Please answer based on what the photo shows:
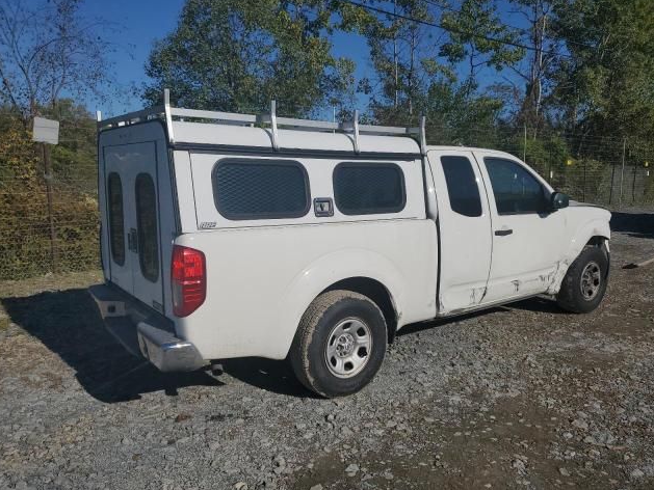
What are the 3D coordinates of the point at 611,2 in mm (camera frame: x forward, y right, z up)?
(24234, 12292, 10475)

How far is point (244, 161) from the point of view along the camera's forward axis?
148 inches

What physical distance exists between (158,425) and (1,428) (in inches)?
41.3

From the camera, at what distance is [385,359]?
4.96 meters

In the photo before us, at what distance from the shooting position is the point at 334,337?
162 inches

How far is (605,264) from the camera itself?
21.3 feet

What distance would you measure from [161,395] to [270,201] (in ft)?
5.76

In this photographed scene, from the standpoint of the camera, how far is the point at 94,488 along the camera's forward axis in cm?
308

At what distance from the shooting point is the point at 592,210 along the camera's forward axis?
6360mm

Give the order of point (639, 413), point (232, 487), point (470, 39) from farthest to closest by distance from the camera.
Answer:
point (470, 39) → point (639, 413) → point (232, 487)

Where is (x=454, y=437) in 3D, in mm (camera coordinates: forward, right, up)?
(3619, 823, -1240)

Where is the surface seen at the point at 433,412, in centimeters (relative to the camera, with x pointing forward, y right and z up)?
(397, 75, -119)

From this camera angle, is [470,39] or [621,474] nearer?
[621,474]

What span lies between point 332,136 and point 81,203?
5758 mm

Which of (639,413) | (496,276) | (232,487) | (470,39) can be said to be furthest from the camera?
(470,39)

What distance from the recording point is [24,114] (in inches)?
369

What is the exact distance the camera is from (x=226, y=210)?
11.9 ft

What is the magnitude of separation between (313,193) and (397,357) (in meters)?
1.84

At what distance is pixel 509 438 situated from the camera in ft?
11.8

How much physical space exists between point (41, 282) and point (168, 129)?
5737mm

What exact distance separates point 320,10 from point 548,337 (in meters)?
16.0

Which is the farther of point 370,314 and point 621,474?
point 370,314

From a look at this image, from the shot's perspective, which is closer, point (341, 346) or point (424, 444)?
point (424, 444)
